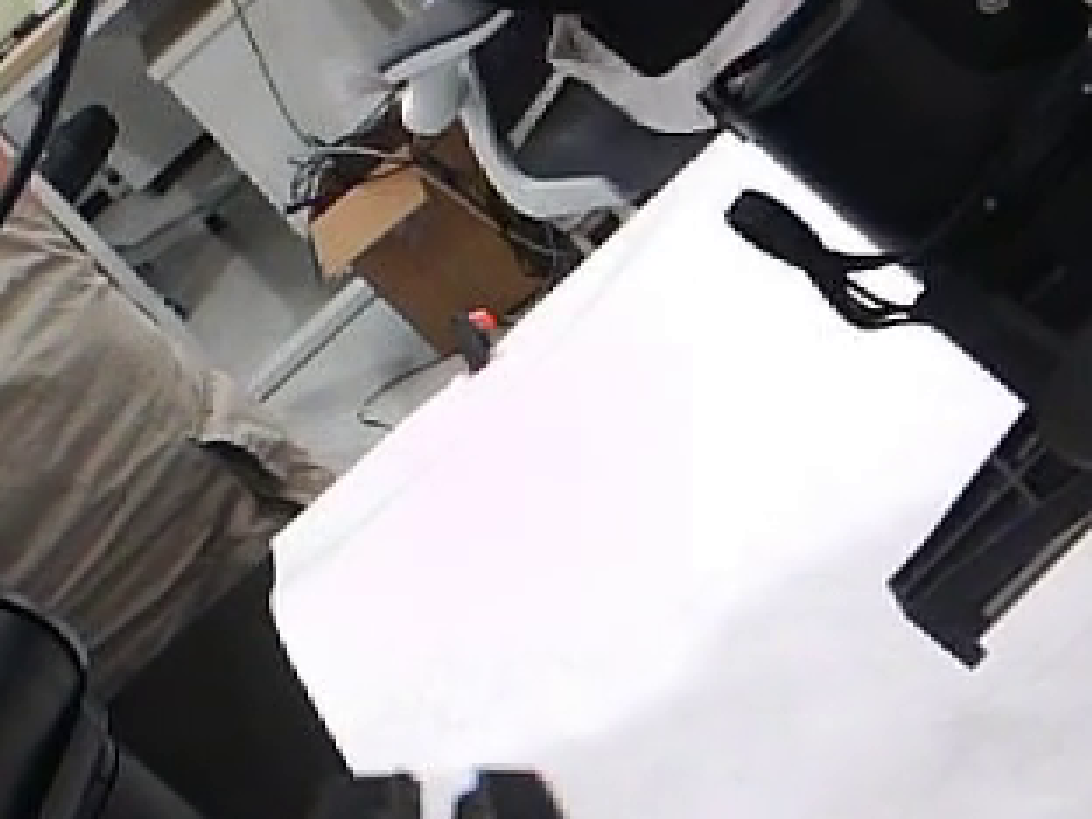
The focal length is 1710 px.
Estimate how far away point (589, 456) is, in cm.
65.3
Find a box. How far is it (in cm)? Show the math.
Position in the image: (407, 232)
Opposite edges: (393, 302), (465, 199)
Size in pixels = sqrt((465 - 393)^2 + (302 - 199)^2) = 126 px
Actual size: about 20.3 cm
Distance from the camera = focal length * actual size / size in pixels = 1710 * 20.3 / 126 = 275.5 cm
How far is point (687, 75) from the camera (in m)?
0.312
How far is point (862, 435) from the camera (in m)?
0.549
